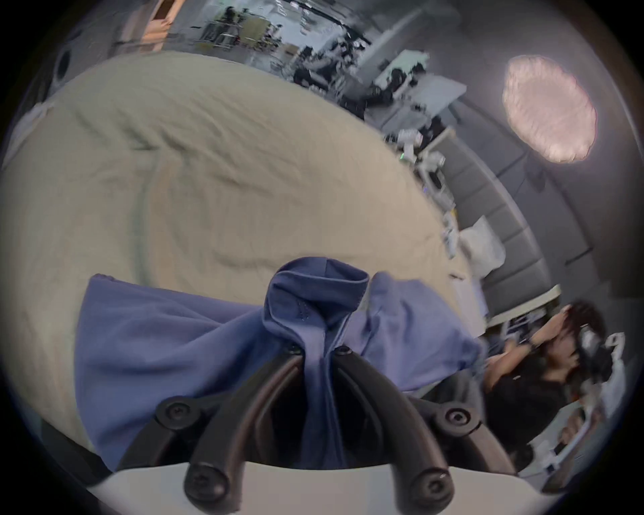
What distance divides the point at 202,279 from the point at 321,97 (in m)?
0.952

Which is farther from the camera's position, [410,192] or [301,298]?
[410,192]

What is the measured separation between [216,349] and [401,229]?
1.272 feet

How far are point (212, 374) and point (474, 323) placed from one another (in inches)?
25.43

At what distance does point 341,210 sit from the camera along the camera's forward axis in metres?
0.279

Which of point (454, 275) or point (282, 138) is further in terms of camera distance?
point (454, 275)

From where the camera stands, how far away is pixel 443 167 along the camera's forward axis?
93.6 centimetres

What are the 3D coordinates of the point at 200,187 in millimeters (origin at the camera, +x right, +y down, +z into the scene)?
(-124, -72, 158)

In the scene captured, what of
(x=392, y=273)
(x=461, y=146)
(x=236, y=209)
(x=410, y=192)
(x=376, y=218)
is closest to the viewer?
(x=236, y=209)

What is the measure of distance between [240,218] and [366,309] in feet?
0.532

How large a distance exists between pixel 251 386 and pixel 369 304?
16.7cm

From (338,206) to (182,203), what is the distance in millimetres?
208

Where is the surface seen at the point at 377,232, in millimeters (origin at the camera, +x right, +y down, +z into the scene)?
(92, -43, 309)

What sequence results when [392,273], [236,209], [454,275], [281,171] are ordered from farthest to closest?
[454,275], [392,273], [281,171], [236,209]

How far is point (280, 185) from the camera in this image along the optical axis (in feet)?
0.745

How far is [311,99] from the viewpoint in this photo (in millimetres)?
558

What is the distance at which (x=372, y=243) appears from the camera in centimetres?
28.3

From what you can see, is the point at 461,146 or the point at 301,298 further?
the point at 461,146

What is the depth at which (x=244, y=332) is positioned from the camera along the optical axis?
0.109 meters

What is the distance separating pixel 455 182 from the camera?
34.19 inches

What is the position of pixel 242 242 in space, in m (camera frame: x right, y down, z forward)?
(-0.073, -0.014, 0.162)

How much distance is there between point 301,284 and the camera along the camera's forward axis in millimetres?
106

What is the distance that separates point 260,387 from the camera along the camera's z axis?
0.197 feet
